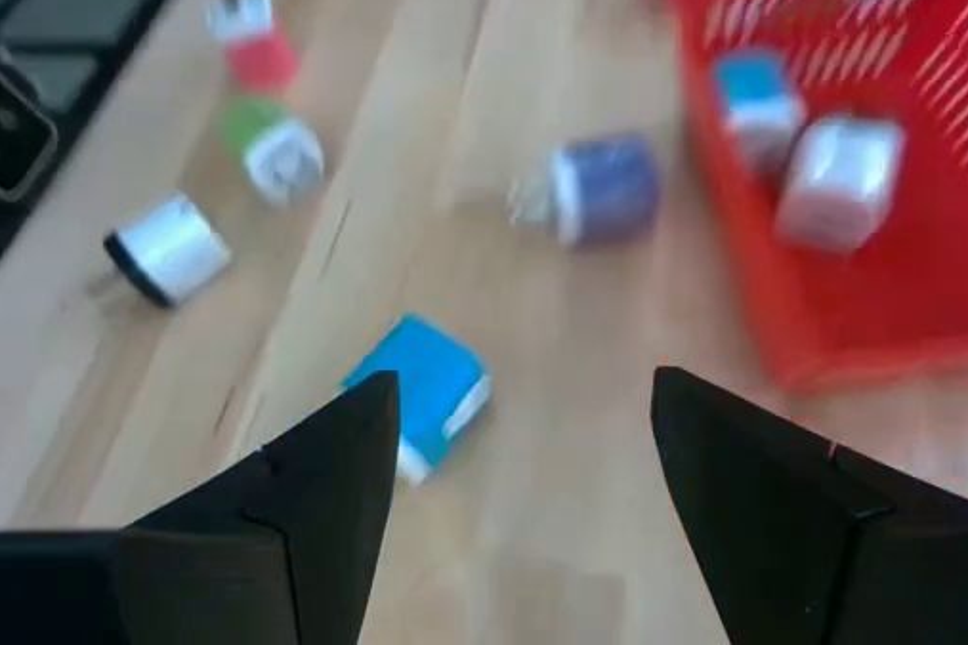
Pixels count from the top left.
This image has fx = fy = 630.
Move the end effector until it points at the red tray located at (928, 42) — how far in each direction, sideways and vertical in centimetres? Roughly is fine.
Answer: Right: 16 centimeters, up: 6 centimeters.
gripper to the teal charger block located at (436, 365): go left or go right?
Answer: Left.
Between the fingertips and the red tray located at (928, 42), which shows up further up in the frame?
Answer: The red tray located at (928, 42).
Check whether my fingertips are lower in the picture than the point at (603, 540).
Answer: No.
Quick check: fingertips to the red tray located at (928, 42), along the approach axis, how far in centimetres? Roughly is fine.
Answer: About 15 centimeters.
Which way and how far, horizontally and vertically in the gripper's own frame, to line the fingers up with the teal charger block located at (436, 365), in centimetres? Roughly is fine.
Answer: Left: 2 centimeters, down: 3 centimeters.
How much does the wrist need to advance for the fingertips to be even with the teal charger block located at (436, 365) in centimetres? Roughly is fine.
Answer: About 7 centimeters.
